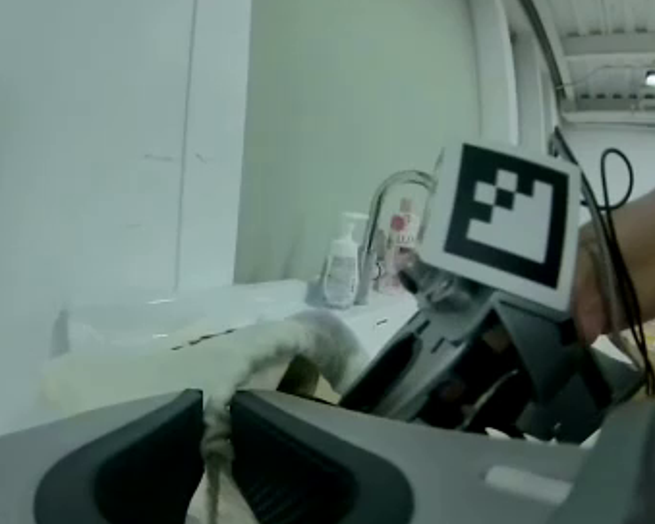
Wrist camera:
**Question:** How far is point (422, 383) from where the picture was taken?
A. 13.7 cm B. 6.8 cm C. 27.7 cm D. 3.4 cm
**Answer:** A

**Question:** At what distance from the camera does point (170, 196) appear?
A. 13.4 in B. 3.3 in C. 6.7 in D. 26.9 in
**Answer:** A

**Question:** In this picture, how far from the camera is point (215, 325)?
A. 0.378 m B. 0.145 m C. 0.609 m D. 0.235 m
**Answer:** A

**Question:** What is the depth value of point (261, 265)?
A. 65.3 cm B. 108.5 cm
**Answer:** A

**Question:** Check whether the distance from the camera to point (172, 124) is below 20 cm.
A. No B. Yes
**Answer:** A

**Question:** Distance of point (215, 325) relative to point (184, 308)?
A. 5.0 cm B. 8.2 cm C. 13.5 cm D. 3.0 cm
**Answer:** A

